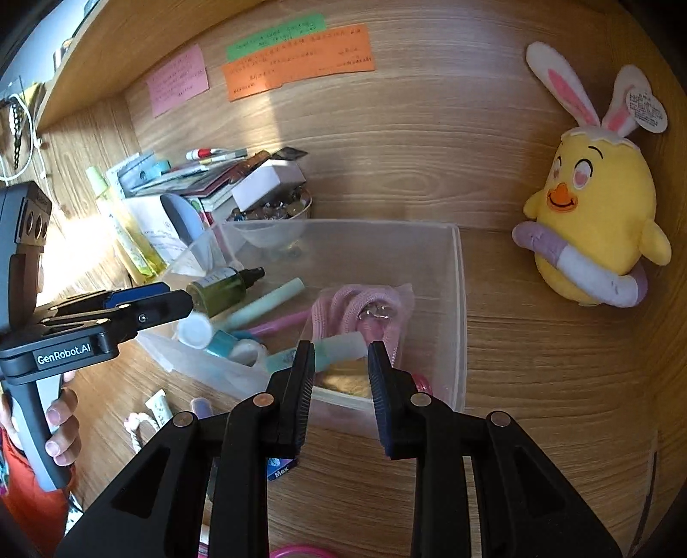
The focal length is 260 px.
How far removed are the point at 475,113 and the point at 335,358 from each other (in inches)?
11.62

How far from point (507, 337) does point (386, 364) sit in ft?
0.530

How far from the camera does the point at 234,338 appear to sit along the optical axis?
0.667 ft

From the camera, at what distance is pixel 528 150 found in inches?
8.85

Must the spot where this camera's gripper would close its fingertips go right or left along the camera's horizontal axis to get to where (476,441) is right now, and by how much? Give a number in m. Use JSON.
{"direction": "right", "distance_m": 0.039}

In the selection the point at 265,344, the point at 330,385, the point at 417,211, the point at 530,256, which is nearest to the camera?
the point at 330,385

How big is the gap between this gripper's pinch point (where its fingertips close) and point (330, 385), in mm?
58

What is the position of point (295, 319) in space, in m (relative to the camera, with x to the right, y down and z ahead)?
(-0.039, 0.032, 0.241)

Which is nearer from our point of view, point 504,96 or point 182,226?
point 504,96

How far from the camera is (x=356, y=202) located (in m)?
0.353

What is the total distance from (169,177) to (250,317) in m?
0.234

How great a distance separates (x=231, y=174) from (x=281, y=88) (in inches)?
5.26

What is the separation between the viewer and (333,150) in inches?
12.32

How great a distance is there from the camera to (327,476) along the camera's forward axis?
142 mm

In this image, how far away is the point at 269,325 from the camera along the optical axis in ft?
0.780

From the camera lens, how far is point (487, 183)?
27.6cm

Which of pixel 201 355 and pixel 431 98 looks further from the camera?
pixel 431 98

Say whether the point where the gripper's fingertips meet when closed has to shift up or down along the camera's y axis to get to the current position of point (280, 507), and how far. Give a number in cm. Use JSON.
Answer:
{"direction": "down", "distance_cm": 11.0}

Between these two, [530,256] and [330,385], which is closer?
[330,385]

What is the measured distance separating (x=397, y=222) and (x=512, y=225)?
205 millimetres

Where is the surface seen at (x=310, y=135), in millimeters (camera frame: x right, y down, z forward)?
(-36, -196, 306)

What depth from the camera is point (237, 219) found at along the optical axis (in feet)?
1.062

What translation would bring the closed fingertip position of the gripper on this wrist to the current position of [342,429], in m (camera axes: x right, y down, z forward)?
(0.002, 0.064, 0.037)

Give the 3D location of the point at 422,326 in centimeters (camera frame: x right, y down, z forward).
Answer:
(7.4, 3.6, 22.3)

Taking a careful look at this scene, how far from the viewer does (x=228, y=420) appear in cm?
6.7

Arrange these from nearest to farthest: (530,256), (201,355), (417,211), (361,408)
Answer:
(361,408)
(201,355)
(530,256)
(417,211)

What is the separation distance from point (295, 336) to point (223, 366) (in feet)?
0.294
